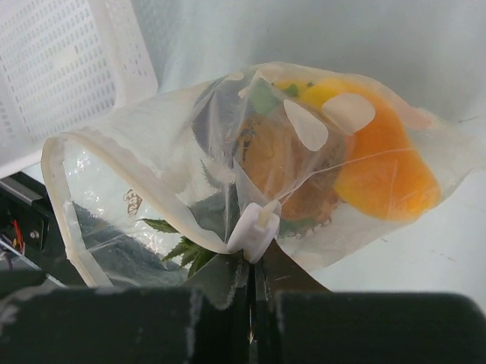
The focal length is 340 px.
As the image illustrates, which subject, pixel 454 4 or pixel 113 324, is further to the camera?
pixel 454 4

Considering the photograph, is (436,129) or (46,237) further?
(46,237)

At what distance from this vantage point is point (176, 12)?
39.7cm

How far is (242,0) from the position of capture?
362mm

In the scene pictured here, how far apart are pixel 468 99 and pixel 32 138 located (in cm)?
58.5

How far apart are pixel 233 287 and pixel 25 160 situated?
418 millimetres

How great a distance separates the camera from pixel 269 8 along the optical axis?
1.158 ft

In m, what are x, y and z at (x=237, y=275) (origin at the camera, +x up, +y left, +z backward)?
(-0.024, 0.002, -0.087)

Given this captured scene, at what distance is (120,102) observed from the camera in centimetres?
33.1

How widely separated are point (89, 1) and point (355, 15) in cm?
24.8

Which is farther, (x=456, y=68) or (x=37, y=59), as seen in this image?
(x=37, y=59)

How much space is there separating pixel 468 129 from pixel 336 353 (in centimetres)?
34.4

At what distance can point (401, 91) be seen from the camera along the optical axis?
0.320 meters

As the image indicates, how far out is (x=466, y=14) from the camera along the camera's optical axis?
28.7 centimetres

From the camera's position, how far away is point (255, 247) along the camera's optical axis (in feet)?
0.356

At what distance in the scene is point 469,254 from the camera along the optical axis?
1.081 feet

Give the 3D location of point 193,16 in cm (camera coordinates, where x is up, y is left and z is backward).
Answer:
(18.7, 5.5, -38.9)
